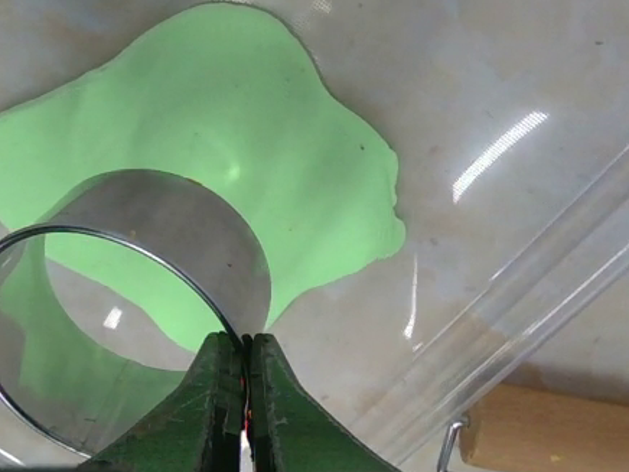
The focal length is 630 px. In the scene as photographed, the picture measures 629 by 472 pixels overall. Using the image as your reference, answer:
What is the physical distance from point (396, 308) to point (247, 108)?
0.088 metres

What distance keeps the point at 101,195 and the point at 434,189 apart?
0.357 ft

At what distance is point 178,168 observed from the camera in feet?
0.683

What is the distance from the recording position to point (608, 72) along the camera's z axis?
18.7cm

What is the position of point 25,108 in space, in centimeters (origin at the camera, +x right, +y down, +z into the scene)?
(-9.9, -4.3, 20.6)

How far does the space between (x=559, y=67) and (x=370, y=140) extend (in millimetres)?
58

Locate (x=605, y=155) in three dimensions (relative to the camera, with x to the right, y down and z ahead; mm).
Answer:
(88, -24, 197)

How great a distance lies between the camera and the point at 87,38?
195 millimetres

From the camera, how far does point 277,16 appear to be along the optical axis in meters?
0.188

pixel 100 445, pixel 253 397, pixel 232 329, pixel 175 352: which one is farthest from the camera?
pixel 175 352

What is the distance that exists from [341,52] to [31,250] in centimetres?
10.6

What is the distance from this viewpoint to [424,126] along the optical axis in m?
0.198

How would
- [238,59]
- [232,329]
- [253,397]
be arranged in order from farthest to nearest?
[238,59] → [232,329] → [253,397]

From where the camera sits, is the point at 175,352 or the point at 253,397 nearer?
the point at 253,397

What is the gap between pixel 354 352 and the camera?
0.779 ft

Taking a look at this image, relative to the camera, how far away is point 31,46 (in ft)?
0.651

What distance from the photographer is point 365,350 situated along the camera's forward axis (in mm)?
236

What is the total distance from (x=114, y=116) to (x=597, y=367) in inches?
7.48

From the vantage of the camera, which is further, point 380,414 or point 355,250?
point 380,414

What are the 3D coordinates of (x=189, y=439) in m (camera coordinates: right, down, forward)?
(-0.017, 0.027, 0.080)

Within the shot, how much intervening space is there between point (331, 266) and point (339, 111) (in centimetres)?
5.3

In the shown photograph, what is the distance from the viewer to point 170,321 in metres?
0.235
